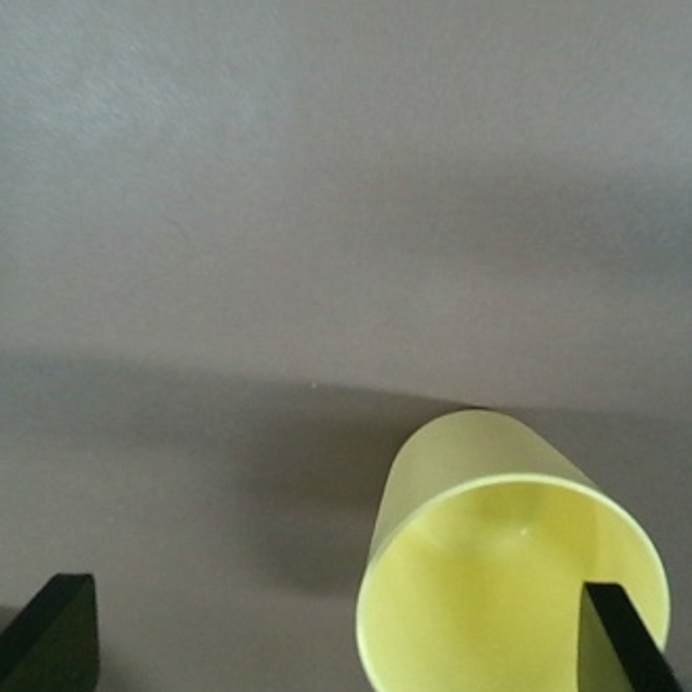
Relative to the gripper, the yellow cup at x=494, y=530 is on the right.
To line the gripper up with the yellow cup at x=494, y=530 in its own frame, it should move 1.8 in to the right and 0.8 in down.
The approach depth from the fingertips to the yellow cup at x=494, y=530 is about 4.5 in.
